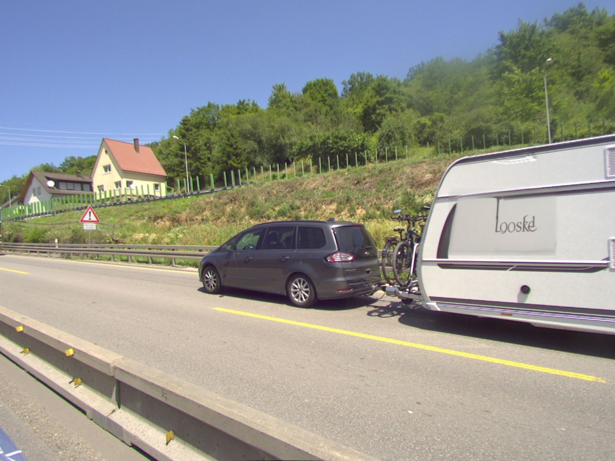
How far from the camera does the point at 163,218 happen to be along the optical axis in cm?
2975

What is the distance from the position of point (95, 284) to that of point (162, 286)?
8.11 ft

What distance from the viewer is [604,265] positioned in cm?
448

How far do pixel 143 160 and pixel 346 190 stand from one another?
47.1m

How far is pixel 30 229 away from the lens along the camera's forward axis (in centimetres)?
3331

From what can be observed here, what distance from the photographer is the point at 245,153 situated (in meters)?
54.2

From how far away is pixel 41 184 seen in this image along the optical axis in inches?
2457

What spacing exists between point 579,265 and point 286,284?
15.4ft

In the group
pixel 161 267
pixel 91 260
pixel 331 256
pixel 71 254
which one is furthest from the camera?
pixel 71 254

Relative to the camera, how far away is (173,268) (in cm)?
1610

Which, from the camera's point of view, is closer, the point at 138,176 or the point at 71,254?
the point at 71,254

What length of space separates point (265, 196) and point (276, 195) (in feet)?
2.62

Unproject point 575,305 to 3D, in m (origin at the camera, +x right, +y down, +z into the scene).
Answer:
(3.10, 0.85, 4.62)

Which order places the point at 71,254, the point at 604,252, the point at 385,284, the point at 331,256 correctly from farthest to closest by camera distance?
the point at 71,254 > the point at 331,256 > the point at 385,284 > the point at 604,252

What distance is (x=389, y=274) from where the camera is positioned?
6.37 meters

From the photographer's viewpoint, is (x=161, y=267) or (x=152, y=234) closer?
(x=161, y=267)

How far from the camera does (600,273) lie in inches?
178

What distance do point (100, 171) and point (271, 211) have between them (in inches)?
1754

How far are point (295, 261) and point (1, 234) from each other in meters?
30.4

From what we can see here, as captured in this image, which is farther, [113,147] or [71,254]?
[113,147]

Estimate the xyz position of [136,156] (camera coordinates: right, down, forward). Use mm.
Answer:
(-26688, -11242, 58403)

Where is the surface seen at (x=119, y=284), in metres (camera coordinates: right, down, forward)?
(-5.86, 1.62, 11.65)

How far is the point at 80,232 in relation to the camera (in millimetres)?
27054
